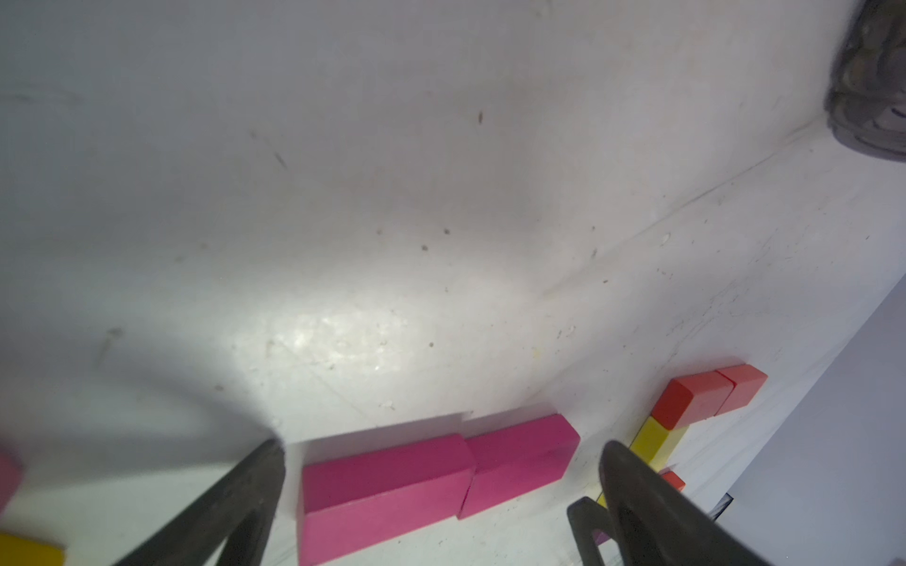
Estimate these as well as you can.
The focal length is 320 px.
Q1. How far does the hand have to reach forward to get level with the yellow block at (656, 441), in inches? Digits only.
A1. 3.3

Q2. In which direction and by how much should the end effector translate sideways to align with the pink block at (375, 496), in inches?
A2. 0.9 left

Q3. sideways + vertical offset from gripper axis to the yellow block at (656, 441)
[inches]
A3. 5.6 right, 4.0 down

